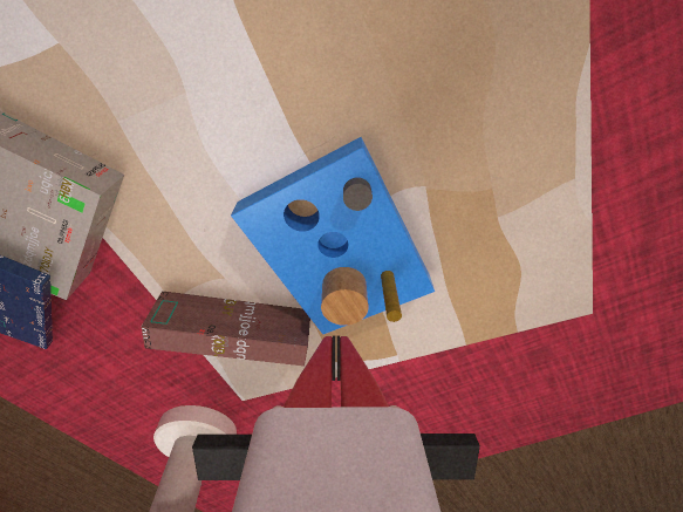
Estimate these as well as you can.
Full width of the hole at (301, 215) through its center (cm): 2.5
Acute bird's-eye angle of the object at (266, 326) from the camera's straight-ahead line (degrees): 80
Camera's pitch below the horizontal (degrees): 56
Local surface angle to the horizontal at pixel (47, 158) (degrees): 90
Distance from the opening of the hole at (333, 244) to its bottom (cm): 1.3
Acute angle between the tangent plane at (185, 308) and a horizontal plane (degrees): 90
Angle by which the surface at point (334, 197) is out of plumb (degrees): 90
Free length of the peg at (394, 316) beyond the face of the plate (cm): 4.6
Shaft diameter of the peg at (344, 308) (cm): 3.5
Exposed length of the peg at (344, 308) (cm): 2.8
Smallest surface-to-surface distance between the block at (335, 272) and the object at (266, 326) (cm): 0.5
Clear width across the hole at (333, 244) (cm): 2.3
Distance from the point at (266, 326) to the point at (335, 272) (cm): 8.1
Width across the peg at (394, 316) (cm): 1.0
